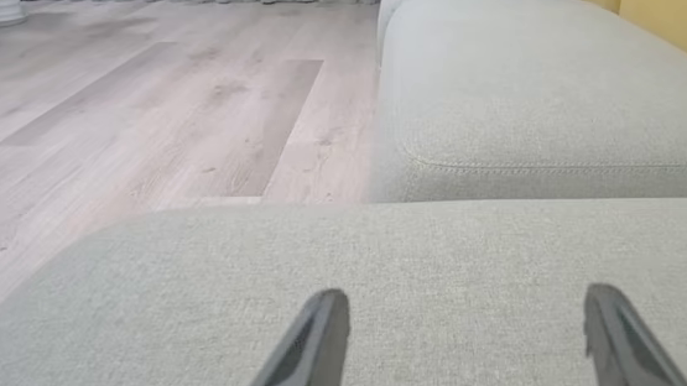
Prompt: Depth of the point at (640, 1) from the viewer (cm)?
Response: About 136.8 centimeters.

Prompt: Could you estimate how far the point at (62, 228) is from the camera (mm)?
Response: Around 1270 millimeters.

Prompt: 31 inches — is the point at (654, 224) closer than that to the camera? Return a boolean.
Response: True

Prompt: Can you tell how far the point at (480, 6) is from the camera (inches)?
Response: About 52.3 inches.

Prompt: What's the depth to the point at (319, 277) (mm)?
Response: I'd estimate 374 millimeters.

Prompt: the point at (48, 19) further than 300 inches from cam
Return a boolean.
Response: False

